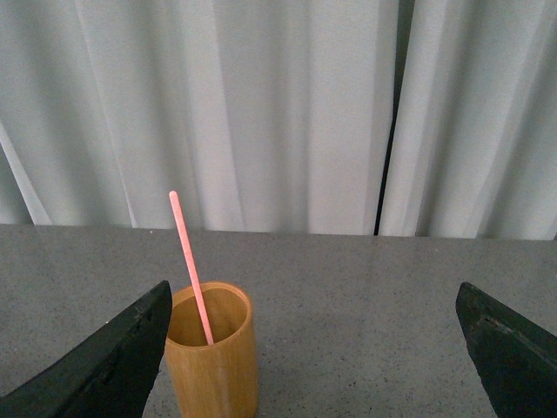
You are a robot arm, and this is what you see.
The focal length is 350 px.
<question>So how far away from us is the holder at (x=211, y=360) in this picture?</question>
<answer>The distance from the camera to the holder at (x=211, y=360) is 265 mm.</answer>
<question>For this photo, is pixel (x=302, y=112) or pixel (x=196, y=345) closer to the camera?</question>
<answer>Of pixel (x=302, y=112) and pixel (x=196, y=345), the camera is closer to pixel (x=196, y=345).</answer>
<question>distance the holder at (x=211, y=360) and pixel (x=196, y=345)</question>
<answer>Measured point to point, the holder at (x=211, y=360) and pixel (x=196, y=345) are 74 mm apart.</answer>
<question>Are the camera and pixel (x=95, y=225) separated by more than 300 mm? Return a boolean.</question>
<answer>true</answer>
